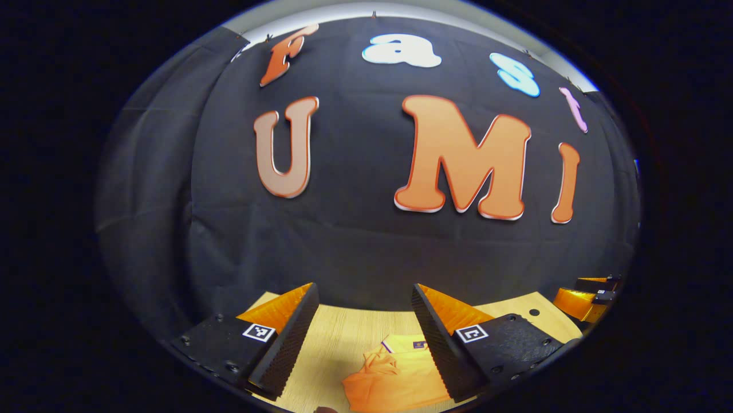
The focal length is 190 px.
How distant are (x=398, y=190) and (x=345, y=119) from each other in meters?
0.258

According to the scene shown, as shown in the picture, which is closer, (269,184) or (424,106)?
(424,106)

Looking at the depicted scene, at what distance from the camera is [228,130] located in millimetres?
453

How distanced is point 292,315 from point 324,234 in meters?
0.428

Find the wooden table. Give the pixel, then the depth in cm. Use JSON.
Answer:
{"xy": [343, 338], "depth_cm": 39.1}

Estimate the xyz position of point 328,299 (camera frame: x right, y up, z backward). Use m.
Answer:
(-0.136, -0.350, -0.553)

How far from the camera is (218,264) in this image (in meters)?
0.492

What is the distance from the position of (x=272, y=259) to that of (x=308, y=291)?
0.529 metres

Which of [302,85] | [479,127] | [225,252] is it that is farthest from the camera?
[225,252]

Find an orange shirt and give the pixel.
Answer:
[395,378]

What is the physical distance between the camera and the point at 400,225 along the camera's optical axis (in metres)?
0.465

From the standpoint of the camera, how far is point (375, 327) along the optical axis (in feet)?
1.480

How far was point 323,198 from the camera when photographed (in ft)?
1.579

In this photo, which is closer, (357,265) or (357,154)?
(357,154)

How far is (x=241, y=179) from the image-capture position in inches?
19.59

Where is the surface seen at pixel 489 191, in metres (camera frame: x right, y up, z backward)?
(0.310, 0.053, -0.390)

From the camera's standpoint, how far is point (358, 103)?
1.367 ft

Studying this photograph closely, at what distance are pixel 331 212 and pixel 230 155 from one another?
0.436 meters

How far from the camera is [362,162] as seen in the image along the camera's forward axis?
44.1 cm
